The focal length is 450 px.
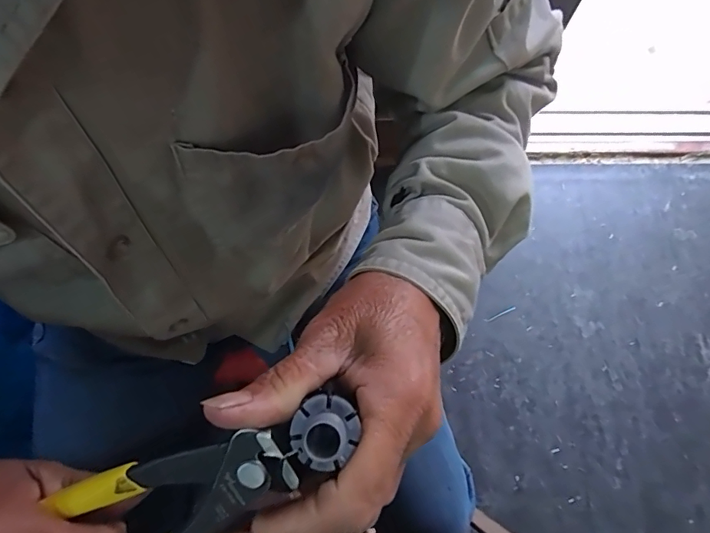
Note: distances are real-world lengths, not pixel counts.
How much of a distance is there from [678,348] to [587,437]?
0.30m

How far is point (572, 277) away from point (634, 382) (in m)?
0.26

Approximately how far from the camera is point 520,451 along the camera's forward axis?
951 mm

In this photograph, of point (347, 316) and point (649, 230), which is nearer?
point (347, 316)

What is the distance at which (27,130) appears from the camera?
6.29 inches

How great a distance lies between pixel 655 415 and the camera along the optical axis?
963mm

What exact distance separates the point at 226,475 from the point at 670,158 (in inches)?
53.42

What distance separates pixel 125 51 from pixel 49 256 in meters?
0.13

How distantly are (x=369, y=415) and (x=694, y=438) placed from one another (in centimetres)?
110.2

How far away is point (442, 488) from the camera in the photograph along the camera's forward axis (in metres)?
0.44

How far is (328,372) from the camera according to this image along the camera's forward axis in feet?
0.57

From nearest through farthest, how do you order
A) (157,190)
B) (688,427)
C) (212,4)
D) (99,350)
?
(212,4) → (157,190) → (99,350) → (688,427)

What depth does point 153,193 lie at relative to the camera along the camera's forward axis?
21.6 cm

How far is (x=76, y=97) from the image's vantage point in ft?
0.54

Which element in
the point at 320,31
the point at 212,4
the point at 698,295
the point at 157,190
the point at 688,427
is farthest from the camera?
the point at 698,295

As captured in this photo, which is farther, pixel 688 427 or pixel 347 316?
pixel 688 427

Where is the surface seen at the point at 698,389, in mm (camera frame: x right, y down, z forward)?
(744, 267, 981)

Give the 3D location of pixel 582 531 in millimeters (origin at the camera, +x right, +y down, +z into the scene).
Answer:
(448, 523, 894)

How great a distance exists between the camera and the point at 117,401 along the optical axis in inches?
17.17

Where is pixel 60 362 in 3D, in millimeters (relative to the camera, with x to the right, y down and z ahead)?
(-287, 94, 443)

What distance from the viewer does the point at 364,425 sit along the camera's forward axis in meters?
0.15

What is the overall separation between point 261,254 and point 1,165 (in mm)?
160

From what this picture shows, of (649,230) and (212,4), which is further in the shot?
(649,230)
